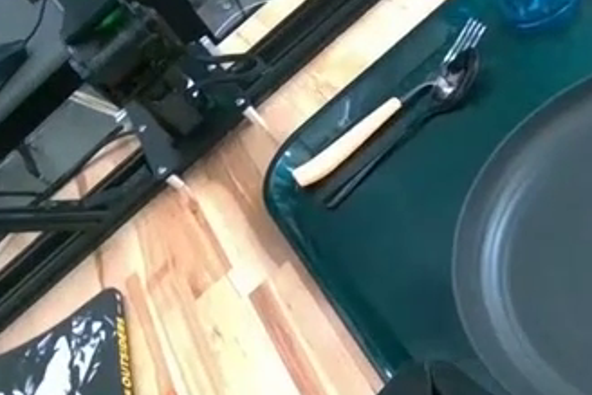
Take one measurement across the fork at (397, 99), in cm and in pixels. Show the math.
Real size ≈ 20.6 cm
Endpoints: (300, 183), (484, 26)
Apparent size = √((484 − 300)² + (183 − 26)²) = 242 px
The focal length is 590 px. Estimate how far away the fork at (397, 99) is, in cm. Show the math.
Distance from the camera = focal length × real size / apparent size = 590 × 20.6 / 242 = 50.2 cm
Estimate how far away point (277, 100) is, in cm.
61.3
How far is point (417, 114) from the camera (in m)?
0.494
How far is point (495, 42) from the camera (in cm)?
49.7
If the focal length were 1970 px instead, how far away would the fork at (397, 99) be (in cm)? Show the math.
Distance from the camera = focal length × real size / apparent size = 1970 × 20.6 / 242 = 167.7 cm
